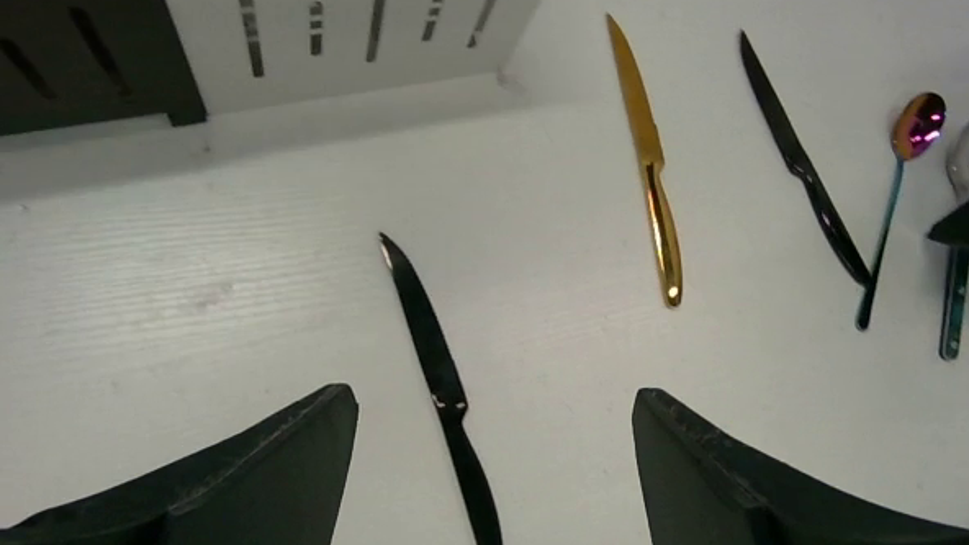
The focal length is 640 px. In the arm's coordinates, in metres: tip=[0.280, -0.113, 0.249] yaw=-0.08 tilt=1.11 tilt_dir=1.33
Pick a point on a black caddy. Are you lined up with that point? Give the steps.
Black caddy: pixel (81, 38)
Spot straight below the gripper: (380, 432)
Offset right in the image ~ -0.145 m
Offset up in the image ~ 0.161 m
Image right, in the arm's axes = (cos(yaw), sin(yaw)) = (cos(-0.08), sin(-0.08)) = (0.997, -0.080)
Image up, in the arm's axes = (-sin(yaw), cos(yaw)) = (0.080, 0.997)
Move = offset right * image right + offset up * image up = -0.145 * (0.997, -0.080) + 0.161 * (0.080, 0.997) = (-0.132, 0.172) m
Goal = tip + move = (0.280, -0.113) + (-0.132, 0.172) = (0.148, 0.059) m
Length of the move = sqrt((-0.132)**2 + 0.172**2) = 0.217 m
Lined up (within 0.02 m)? 0.217 >= 0.02, so no
